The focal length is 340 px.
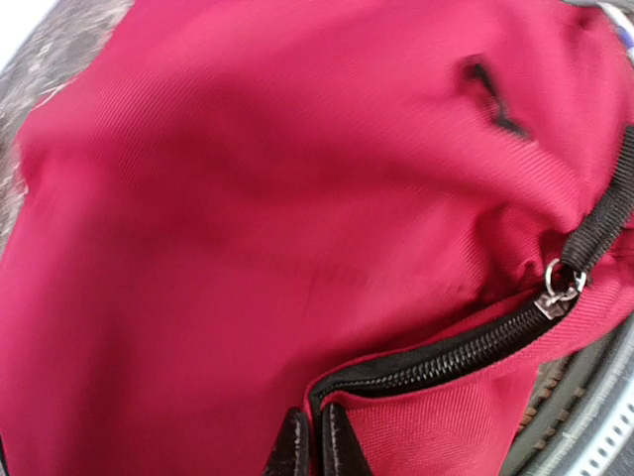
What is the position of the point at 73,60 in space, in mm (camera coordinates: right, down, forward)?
(-262, -199, 280)

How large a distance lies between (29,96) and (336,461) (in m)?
0.46

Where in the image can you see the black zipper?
(446, 353)

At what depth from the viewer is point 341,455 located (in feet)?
0.21

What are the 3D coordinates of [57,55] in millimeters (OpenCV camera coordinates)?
(-300, -221, 288)

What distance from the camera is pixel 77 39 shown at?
28.6cm

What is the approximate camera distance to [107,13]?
0.28 metres

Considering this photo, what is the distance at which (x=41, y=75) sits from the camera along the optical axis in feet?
0.94

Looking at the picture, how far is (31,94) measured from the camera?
285mm

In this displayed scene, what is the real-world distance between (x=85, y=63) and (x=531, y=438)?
530 millimetres

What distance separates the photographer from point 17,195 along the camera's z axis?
265 millimetres

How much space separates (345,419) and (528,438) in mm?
208

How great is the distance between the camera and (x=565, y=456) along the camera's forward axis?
0.17 m

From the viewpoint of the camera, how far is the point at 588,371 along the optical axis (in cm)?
18.3
